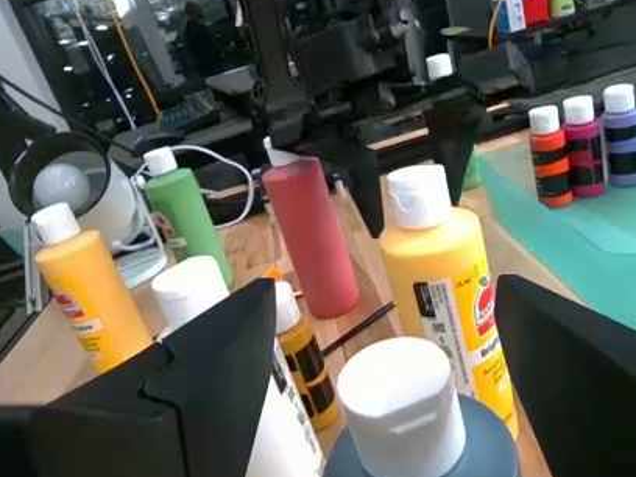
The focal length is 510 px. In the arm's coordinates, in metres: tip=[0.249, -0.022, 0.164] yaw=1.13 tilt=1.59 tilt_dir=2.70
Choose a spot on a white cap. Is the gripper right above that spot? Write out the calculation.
White cap: pixel (396, 392)
Where the gripper would land: (432, 416)
Error right in the image ≈ -0.007 m
Error up in the image ≈ 0.006 m
Image right, in the arm's axes = (cos(yaw), sin(yaw)) = (cos(1.13), sin(1.13)) = (0.427, 0.904)
Image up, in the arm's axes = (-sin(yaw), cos(yaw)) = (-0.904, 0.427)
Move = error right × image right + error up × image up = -0.007 × (0.427, 0.904) + 0.006 × (-0.904, 0.427) = (-0.008, -0.004) m
Target = tip + move = (0.249, -0.022) + (-0.008, -0.004) = (0.241, -0.026) m
Distance to move = √((-0.008)² + (-0.004)²) = 0.009 m
Lined up (within 0.02 m)? 0.009 < 0.02, so yes
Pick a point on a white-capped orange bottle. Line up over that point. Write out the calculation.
White-capped orange bottle: pixel (92, 298)
Where the gripper would land: (432, 416)
Error right in the image ≈ -0.237 m
Error up in the image ≈ 0.242 m
Image right, in the arm's axes = (cos(yaw), sin(yaw)) = (cos(1.13), sin(1.13)) = (0.427, 0.904)
Image up, in the arm's axes = (-sin(yaw), cos(yaw)) = (-0.904, 0.427)
Move = error right × image right + error up × image up = -0.237 × (0.427, 0.904) + 0.242 × (-0.904, 0.427) = (-0.320, -0.111) m
Target = tip + move = (0.249, -0.022) + (-0.320, -0.111) = (-0.071, -0.133) m
Distance to move = √((-0.320)² + (-0.111)²) = 0.339 m
Lined up before moving (within 0.02 m)? 0.339 ≥ 0.02, so no
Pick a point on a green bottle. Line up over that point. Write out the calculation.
Green bottle: pixel (172, 190)
Where the gripper would land: (432, 416)
Error right in the image ≈ -0.205 m
Error up in the image ≈ 0.379 m
Image right, in the arm's axes = (cos(yaw), sin(yaw)) = (cos(1.13), sin(1.13)) = (0.427, 0.904)
Image up, in the arm's axes = (-sin(yaw), cos(yaw)) = (-0.904, 0.427)
Move = error right × image right + error up × image up = -0.205 × (0.427, 0.904) + 0.379 × (-0.904, 0.427) = (-0.430, -0.023) m
Target = tip + move = (0.249, -0.022) + (-0.430, -0.023) = (-0.181, -0.045) m
Distance to move = √((-0.430)² + (-0.023)²) = 0.431 m
Lined up before moving (within 0.02 m)? 0.431 ≥ 0.02, so no
